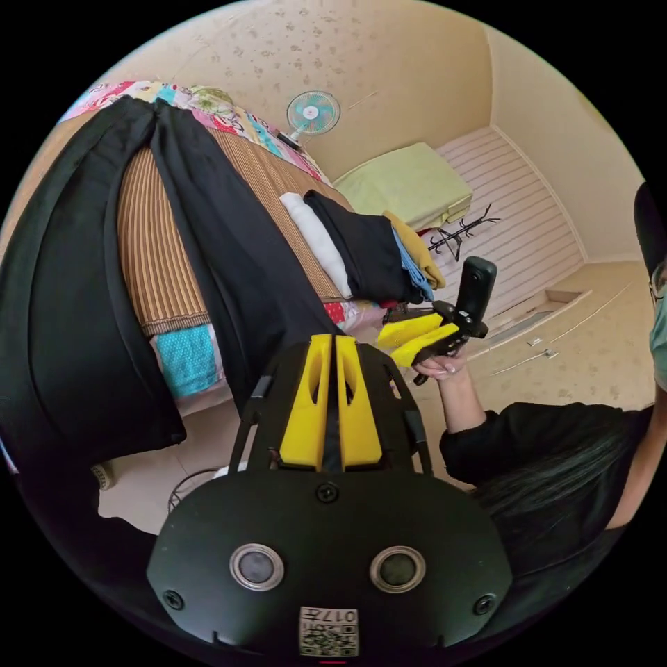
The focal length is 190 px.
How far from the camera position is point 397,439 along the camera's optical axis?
0.07 meters

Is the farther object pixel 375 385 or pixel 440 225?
pixel 440 225

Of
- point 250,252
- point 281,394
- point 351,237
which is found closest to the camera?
point 281,394

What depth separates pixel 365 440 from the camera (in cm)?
6.6

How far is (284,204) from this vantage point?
0.55 metres

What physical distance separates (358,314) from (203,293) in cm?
50.8

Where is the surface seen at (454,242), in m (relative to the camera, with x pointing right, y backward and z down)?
(1.497, -2.028, -1.243)

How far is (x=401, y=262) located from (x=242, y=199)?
617 mm

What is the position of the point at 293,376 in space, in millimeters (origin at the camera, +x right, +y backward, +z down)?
(-20, -91, 17)

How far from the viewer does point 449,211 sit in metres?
1.82

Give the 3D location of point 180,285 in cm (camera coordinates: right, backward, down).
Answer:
(-21.9, -21.7, -7.7)

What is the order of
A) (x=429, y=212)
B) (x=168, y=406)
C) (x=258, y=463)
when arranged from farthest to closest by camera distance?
(x=429, y=212)
(x=168, y=406)
(x=258, y=463)

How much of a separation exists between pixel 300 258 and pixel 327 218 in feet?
0.63

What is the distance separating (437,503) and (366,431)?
3.7 centimetres

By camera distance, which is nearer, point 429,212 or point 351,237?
point 351,237

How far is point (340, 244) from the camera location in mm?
553

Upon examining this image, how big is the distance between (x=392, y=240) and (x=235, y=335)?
72.7 cm

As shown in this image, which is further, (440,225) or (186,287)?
(440,225)

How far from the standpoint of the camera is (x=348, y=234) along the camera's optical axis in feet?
1.88

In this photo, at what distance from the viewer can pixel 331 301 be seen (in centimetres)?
52.3

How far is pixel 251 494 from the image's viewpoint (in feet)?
0.14

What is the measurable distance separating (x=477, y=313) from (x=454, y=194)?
241.8 cm

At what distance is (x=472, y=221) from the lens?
1.87 m
